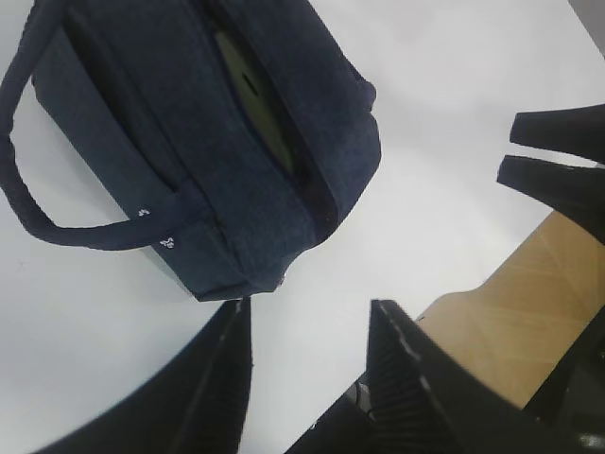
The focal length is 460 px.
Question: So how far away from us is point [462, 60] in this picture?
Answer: 54.7 cm

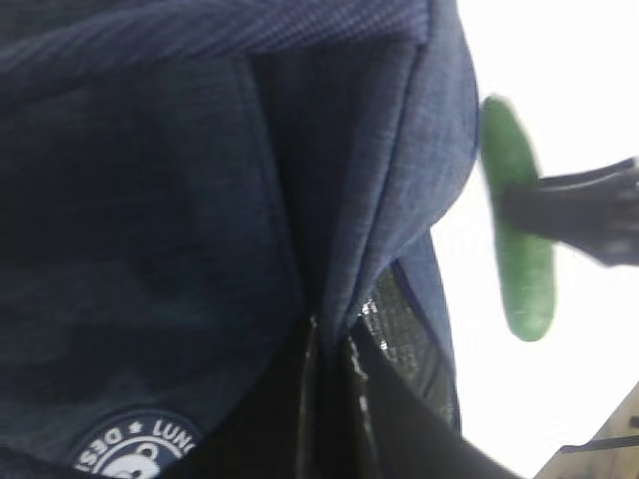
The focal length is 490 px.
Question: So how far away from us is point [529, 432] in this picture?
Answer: 45.8 cm

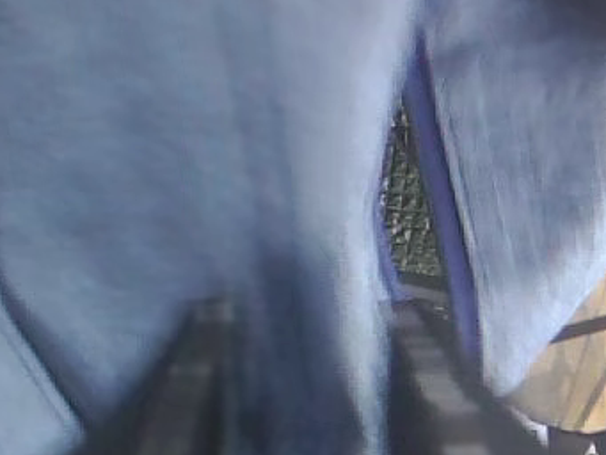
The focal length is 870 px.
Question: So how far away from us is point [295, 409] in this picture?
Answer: 10.4 cm

